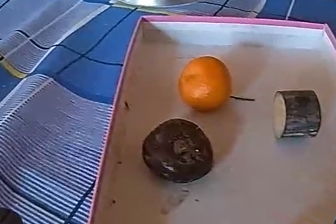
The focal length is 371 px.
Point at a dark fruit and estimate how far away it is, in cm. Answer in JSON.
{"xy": [178, 150], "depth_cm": 23.0}
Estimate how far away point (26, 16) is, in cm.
41.7
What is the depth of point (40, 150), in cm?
26.0
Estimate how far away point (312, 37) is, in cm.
34.7
